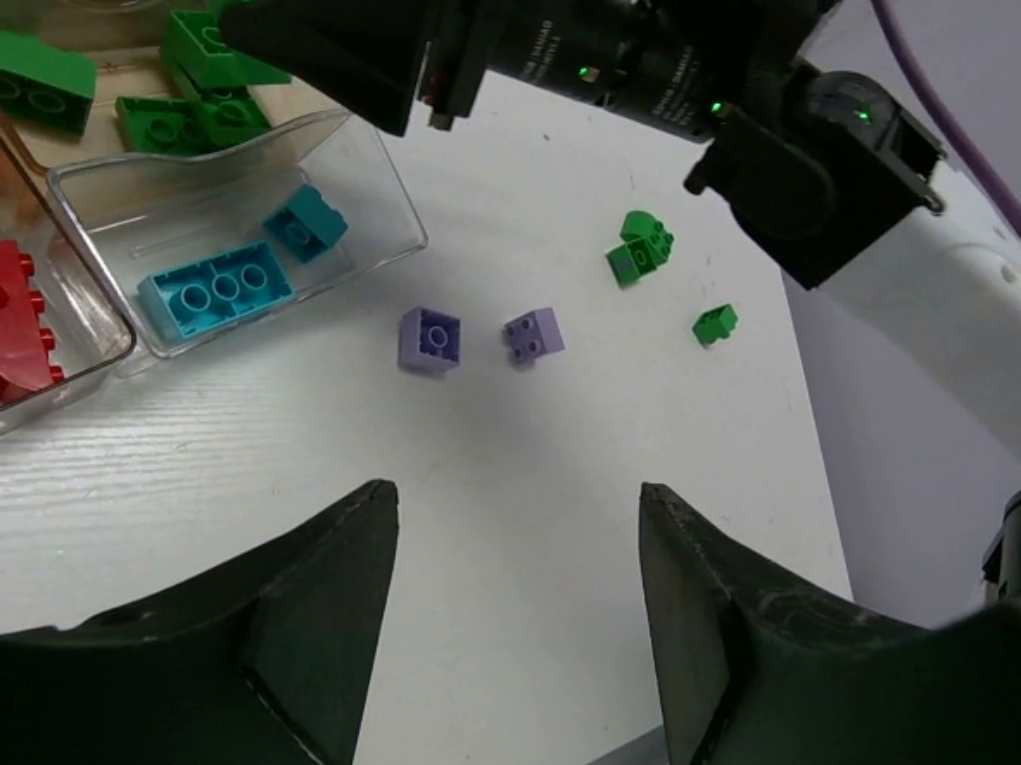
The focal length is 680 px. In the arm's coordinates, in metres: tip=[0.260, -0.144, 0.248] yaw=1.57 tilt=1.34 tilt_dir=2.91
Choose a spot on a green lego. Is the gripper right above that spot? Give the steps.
Green lego: at (47, 85)
Going straight down, the gripper lands at: (173, 588)
Offset right in the picture ~ -0.099 m
Offset up in the picture ~ 0.198 m
Picture right, in the arm's axes = (cos(yaw), sin(yaw)) = (cos(1.57), sin(1.57)) = (0.001, 1.000)
Picture up, in the arm's axes = (-sin(yaw), cos(yaw)) = (-1.000, 0.001)
Move = offset right * picture right + offset up * picture up = -0.099 * (0.001, 1.000) + 0.198 * (-1.000, 0.001) = (-0.198, -0.099) m
Target = tip + move = (0.260, -0.144) + (-0.198, -0.099) = (0.062, -0.243) m
Length of the move = sqrt((-0.198)**2 + (-0.099)**2) = 0.221 m
Lined up (within 0.02 m)? 0.221 >= 0.02, so no
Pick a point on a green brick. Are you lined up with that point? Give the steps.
Green brick: at (159, 125)
Going straight down, the gripper lands at: (173, 588)
Offset right in the picture ~ -0.053 m
Offset up in the picture ~ 0.222 m
Picture right, in the arm's axes = (cos(yaw), sin(yaw)) = (cos(1.57), sin(1.57)) = (0.001, 1.000)
Picture up, in the arm's axes = (-sin(yaw), cos(yaw)) = (-1.000, 0.001)
Move = offset right * picture right + offset up * picture up = -0.053 * (0.001, 1.000) + 0.222 * (-1.000, 0.001) = (-0.222, -0.053) m
Target = tip + move = (0.260, -0.144) + (-0.222, -0.053) = (0.038, -0.197) m
Length of the move = sqrt((-0.222)**2 + (-0.053)**2) = 0.228 m
Lined up (within 0.02 m)? 0.228 >= 0.02, so no
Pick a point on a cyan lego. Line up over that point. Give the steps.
Cyan lego: at (190, 301)
Going straight down, the gripper lands at: (173, 588)
Offset right in the picture ~ -0.021 m, after correcting for the viewing angle (in raw pixels, the point is right of the landing spot)
Offset up in the picture ~ 0.135 m
Picture right, in the arm's axes = (cos(yaw), sin(yaw)) = (cos(1.57), sin(1.57)) = (0.001, 1.000)
Picture up, in the arm's axes = (-sin(yaw), cos(yaw)) = (-1.000, 0.001)
Move = offset right * picture right + offset up * picture up = -0.021 * (0.001, 1.000) + 0.135 * (-1.000, 0.001) = (-0.135, -0.021) m
Target = tip + move = (0.260, -0.144) + (-0.135, -0.021) = (0.125, -0.165) m
Length of the move = sqrt((-0.135)**2 + (-0.021)**2) = 0.137 m
Lined up already (within 0.02 m)? 0.137 >= 0.02, so no
